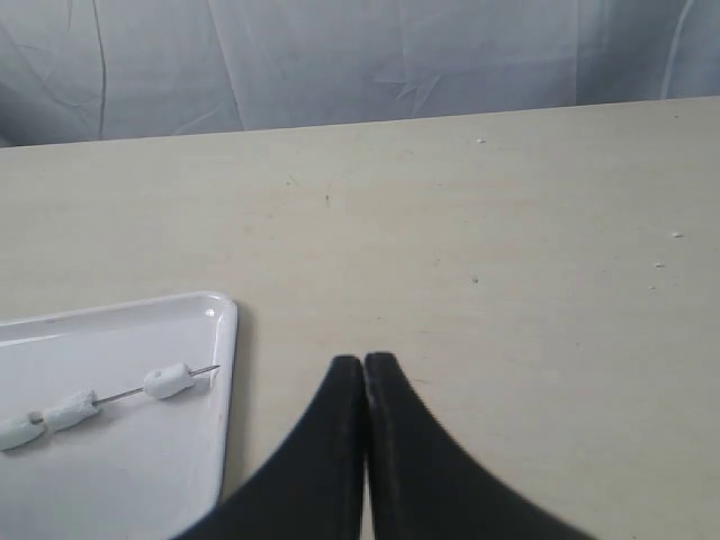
the depth at the spot at pixel (430,191)? Write numbers in words.

Twenty-one inches.

In this picture, how far from the camera is the spot at pixel (146,433)? Write numbers in words.

Thirteen inches.

Find the distance between the spot at pixel (542,467) and the camera. Write numbers in words.

Eleven inches.

The spot at pixel (77,411) and the spot at pixel (680,447): which is further from the camera?

The spot at pixel (77,411).

